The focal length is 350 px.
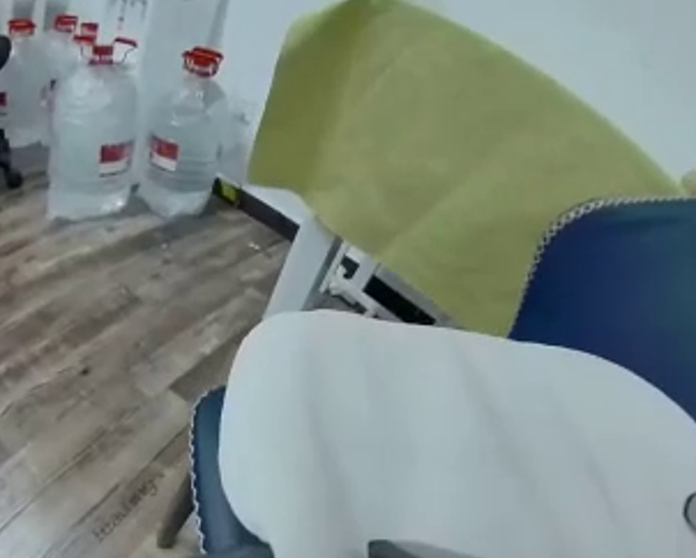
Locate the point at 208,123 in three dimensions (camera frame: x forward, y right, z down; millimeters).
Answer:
(1188, -478, -569)

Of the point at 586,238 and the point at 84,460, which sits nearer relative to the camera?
the point at 586,238

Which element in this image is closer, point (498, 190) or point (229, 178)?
point (498, 190)

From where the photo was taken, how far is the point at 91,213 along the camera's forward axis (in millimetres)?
1099

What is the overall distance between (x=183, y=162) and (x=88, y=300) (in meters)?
0.620

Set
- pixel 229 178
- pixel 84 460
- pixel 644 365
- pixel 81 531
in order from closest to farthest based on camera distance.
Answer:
1. pixel 644 365
2. pixel 81 531
3. pixel 84 460
4. pixel 229 178

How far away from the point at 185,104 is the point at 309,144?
33.86 inches

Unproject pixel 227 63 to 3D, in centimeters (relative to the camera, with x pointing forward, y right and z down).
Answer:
(129.7, -45.3, -87.2)

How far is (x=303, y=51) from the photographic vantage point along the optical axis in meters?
0.459

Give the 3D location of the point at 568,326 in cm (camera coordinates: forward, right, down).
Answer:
(38.0, 26.1, 4.5)

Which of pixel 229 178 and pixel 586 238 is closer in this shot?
pixel 586 238

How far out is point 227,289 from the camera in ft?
3.650

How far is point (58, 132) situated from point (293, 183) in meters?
0.935

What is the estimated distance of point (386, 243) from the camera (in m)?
0.550

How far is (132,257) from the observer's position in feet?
3.434

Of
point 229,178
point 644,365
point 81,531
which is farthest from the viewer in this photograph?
point 229,178

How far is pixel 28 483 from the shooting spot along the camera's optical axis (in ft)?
1.495

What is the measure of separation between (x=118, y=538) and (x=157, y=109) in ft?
4.380

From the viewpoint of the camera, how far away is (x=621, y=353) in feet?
1.122

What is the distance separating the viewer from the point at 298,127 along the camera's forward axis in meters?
0.533

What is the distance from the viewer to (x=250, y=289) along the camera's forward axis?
1.158 metres

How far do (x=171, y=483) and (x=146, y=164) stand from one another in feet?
3.810

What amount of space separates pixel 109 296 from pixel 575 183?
42.86 inches
